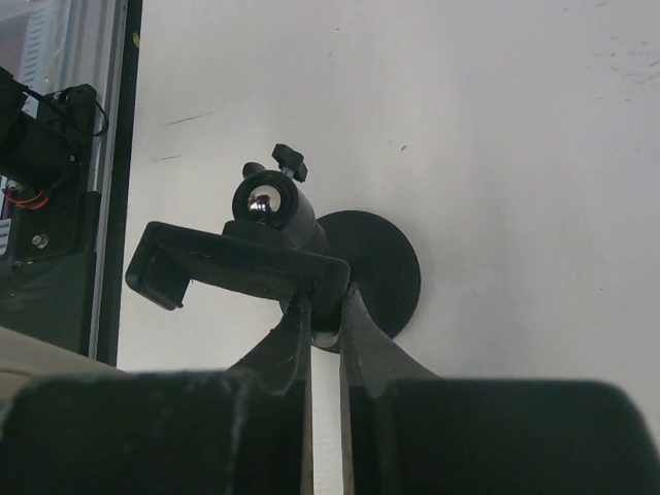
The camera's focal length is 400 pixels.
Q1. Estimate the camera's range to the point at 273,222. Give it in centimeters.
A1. 15 cm

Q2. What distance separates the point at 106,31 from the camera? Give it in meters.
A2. 0.47 m

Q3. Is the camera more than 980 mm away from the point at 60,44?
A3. nope

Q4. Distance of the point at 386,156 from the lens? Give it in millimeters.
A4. 344 mm

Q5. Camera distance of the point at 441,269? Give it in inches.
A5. 12 in

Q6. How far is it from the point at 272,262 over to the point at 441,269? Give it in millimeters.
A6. 203 mm

